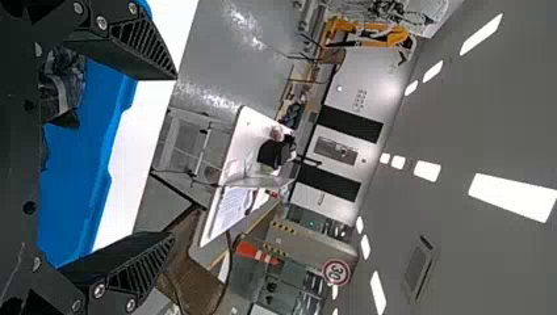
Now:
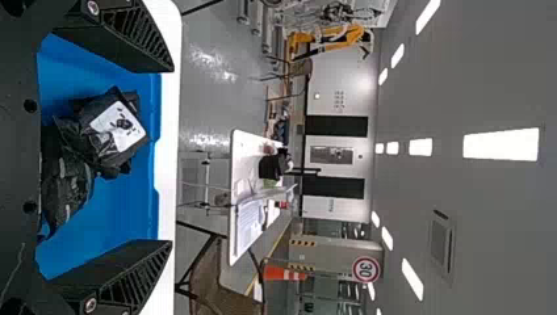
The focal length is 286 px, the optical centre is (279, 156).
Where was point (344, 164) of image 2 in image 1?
[346, 164]
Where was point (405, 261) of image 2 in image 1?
[375, 274]
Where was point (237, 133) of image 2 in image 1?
[246, 110]
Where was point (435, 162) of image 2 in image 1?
[437, 189]
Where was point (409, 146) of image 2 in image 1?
[415, 165]
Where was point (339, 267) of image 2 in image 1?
[311, 261]
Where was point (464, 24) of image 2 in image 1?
[515, 58]
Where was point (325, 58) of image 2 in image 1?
[359, 53]
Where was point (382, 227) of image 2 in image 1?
[364, 235]
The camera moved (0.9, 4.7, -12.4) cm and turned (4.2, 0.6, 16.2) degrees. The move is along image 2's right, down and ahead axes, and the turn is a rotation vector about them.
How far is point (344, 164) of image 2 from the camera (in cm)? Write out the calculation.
Match in image 1: (346, 164)
Lens distortion: small
With the camera's turn undone = (346, 164) rotated by (-4.2, -0.6, -16.2) degrees = (346, 166)
Parallax in x = 346 − 344 = 2 px, too small to triangulate
Estimated depth ≈ 904.9 cm
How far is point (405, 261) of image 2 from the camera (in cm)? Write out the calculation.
Match in image 1: (375, 274)
Lens distortion: small
With the camera's turn undone = (375, 274) rotated by (-4.2, -0.6, -16.2) degrees = (407, 266)
Parallax in y = 266 − 261 = 5 px, too small to triangulate
Estimated depth ≈ 555.6 cm
